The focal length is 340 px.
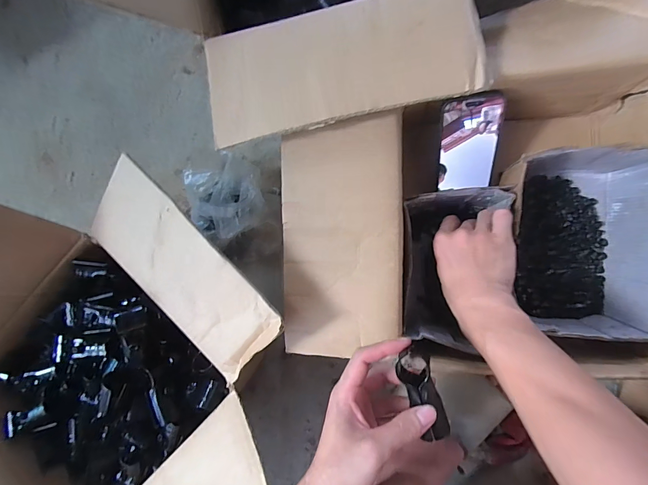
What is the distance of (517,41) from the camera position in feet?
1.246

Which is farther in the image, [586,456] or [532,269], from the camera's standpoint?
[532,269]

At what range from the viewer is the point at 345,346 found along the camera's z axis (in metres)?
0.396

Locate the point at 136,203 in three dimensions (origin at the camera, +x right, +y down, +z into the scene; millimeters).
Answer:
(-211, -44, 385)

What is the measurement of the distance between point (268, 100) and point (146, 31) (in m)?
0.350

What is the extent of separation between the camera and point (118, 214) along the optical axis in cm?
40.2

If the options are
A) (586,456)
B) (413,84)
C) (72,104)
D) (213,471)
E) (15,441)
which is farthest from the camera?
(72,104)

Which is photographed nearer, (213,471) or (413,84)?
(413,84)

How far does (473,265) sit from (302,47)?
0.991 ft

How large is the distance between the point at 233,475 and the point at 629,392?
514 millimetres

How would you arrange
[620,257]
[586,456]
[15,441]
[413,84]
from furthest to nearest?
[15,441] > [620,257] > [413,84] > [586,456]

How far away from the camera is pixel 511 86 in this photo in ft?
1.213

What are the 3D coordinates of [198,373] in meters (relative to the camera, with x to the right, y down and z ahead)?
(-0.160, 0.168, 0.438)

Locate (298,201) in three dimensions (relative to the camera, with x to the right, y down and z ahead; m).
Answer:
(-0.029, -0.049, 0.400)

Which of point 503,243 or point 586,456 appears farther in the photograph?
point 503,243

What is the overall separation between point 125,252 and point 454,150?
0.434 meters

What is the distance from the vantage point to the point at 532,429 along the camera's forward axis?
0.278 meters

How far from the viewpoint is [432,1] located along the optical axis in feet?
1.185

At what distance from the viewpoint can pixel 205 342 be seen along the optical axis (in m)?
0.415

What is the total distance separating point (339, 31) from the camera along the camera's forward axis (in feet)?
1.214

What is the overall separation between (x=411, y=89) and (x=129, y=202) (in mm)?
331

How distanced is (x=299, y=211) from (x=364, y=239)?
0.082m

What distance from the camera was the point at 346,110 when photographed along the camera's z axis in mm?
357
